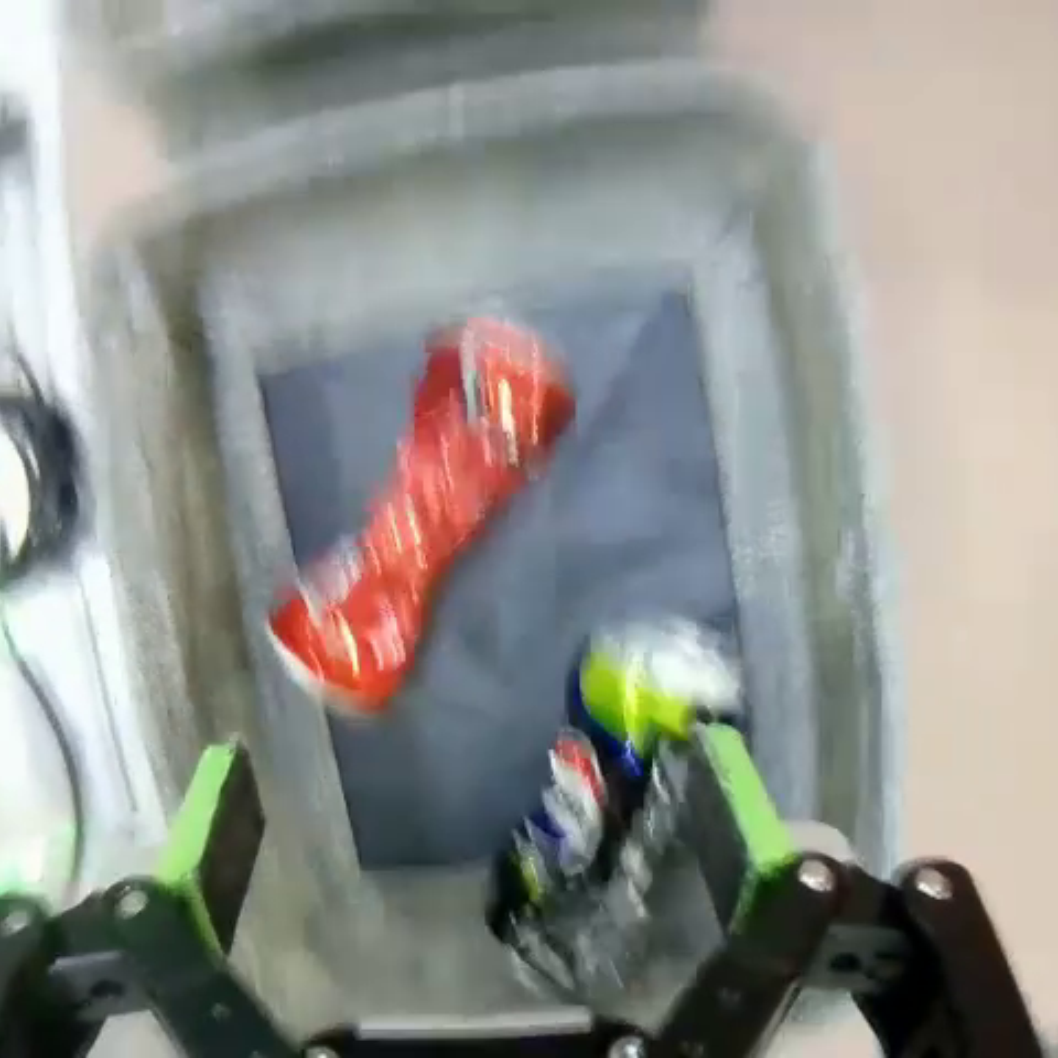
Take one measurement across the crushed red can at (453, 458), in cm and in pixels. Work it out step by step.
Actual span ≈ 14.6 cm
Opposite edges: (319, 695), (527, 331)
Apparent span = √((527 - 319)² + (695 - 331)²) = 419 px
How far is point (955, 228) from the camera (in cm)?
26.0
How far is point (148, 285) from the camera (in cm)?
23.6
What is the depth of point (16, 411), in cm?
45.8
